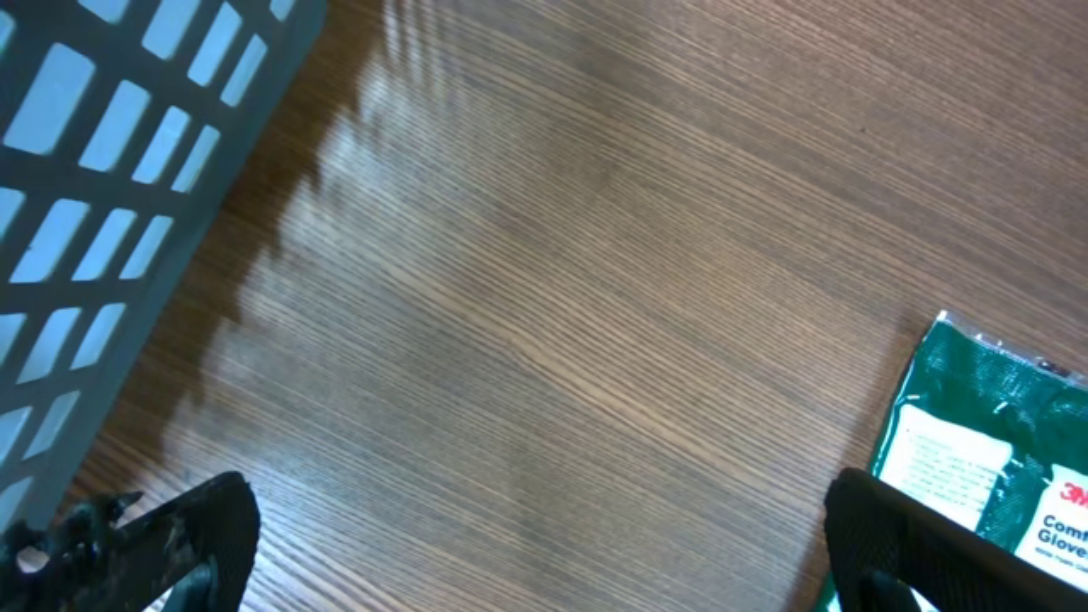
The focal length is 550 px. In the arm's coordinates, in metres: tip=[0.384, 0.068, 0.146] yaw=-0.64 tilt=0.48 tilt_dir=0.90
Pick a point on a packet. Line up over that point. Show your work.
Packet: pixel (980, 453)
Spot straight below the gripper: (538, 388)
Error right in the picture ~ 0.201 m
Error up in the picture ~ -0.027 m
Picture right, in the arm's axes = (cos(yaw), sin(yaw)) = (cos(-0.64), sin(-0.64)) = (0.802, -0.597)
Picture up, in the arm's axes = (-sin(yaw), cos(yaw)) = (0.597, 0.802)
Move = error right * picture right + error up * picture up = 0.201 * (0.802, -0.597) + (-0.027) * (0.597, 0.802) = (0.145, -0.142) m
New position = tip + move = (0.384, 0.068) + (0.145, -0.142) = (0.529, -0.074) m
Distance to move = sqrt(0.145**2 + (-0.142)**2) = 0.203 m
Already lined up (within 0.02 m)? 0.203 >= 0.02, so no
